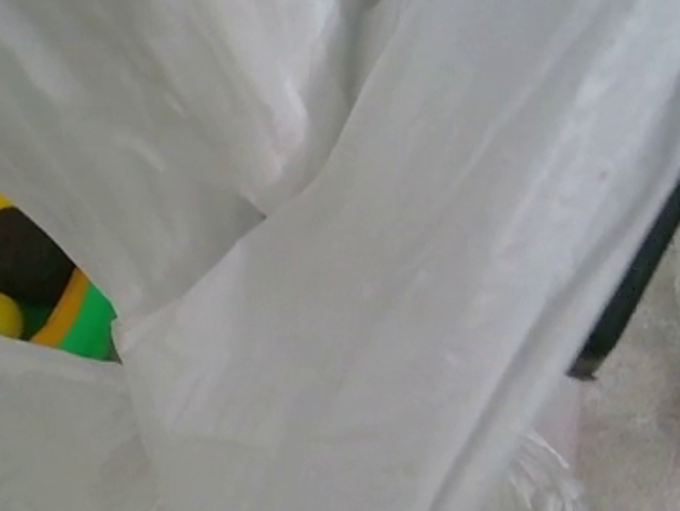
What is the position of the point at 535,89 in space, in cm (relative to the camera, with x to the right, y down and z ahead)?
(1.7, -1.5, 7.1)

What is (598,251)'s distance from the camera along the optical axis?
0.234 ft

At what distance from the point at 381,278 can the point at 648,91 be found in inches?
1.15

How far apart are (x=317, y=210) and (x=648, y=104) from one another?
3.4cm

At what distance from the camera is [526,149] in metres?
0.071

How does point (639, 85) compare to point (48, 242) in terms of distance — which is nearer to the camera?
point (639, 85)

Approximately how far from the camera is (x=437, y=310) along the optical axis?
0.244 feet

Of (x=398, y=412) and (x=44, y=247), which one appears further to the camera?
(x=44, y=247)

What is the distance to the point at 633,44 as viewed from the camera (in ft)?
0.225

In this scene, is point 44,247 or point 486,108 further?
point 44,247

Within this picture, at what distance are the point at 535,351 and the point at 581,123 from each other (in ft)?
0.069

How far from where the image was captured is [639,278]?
7.1 centimetres

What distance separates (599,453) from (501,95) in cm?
35.3

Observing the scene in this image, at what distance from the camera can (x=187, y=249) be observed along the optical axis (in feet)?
0.314

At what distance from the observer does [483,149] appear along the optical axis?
73 mm

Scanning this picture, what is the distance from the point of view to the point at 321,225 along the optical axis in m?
0.084

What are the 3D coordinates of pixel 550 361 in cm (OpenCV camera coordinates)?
(2.0, 1.0, 7.3)

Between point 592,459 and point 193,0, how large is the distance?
36.1 centimetres

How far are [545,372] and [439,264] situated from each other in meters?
0.014

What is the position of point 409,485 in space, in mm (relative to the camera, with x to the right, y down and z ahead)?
(7, 23, 74)

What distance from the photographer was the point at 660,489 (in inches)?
14.78
